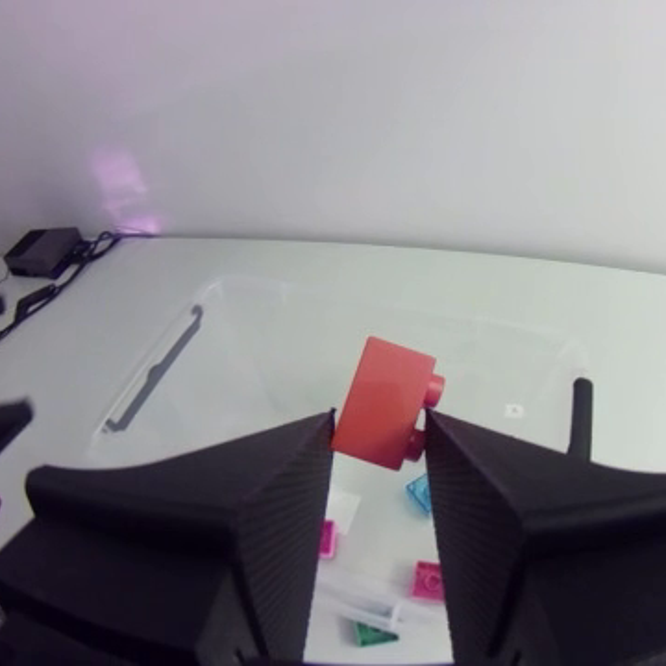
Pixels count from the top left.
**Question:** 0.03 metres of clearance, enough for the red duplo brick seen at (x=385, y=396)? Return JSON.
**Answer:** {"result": true}

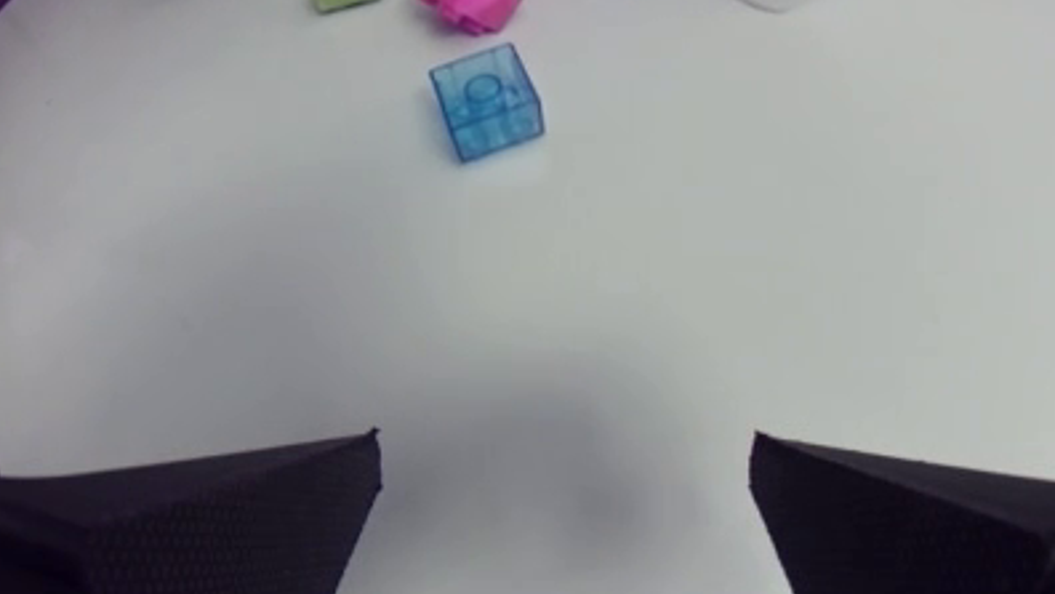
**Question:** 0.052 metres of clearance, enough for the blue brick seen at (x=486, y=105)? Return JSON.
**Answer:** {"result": true}

